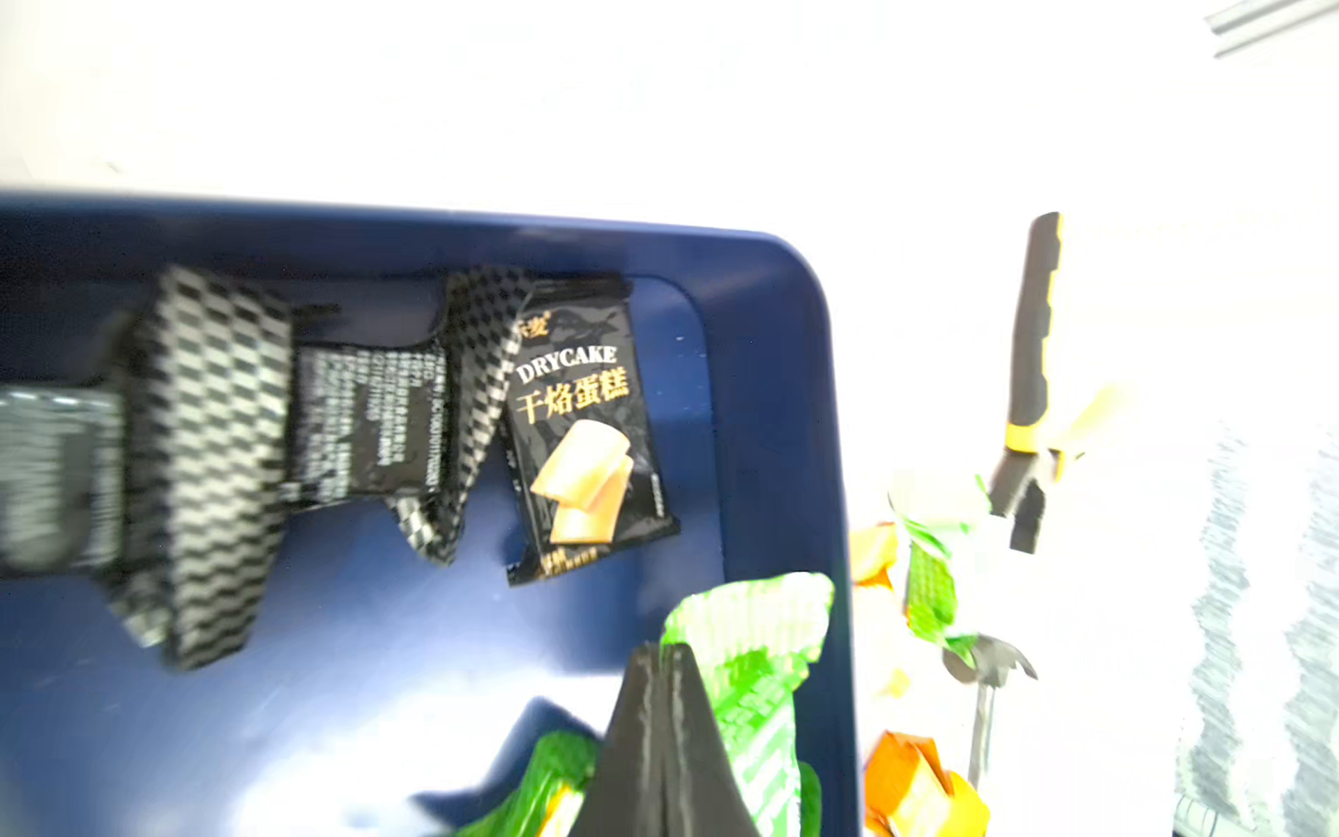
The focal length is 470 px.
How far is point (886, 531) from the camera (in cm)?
19.8
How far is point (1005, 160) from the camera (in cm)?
25.3
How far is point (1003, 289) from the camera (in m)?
0.26
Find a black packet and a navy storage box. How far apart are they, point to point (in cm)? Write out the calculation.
Black packet: at (574, 379), depth ~ 12.2 cm
Navy storage box: at (383, 704), depth ~ 11.8 cm
Difference in the image plane ~ 9.1 cm
Depth difference = 12.2 - 11.8 = 0.4 cm
Straight-line distance = sqrt(difference in the image plane**2 + depth difference**2) = sqrt(9.1**2 + 0.4**2) = 9.1 cm
